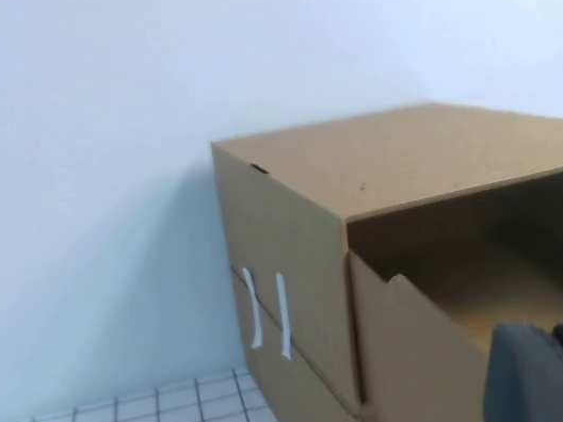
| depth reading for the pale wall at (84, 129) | 643 mm |
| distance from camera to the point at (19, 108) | 623 mm |
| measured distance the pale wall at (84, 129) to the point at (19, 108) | 60 mm |
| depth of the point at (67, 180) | 656 mm |
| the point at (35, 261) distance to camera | 677 mm |
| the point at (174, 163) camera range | 676 mm |
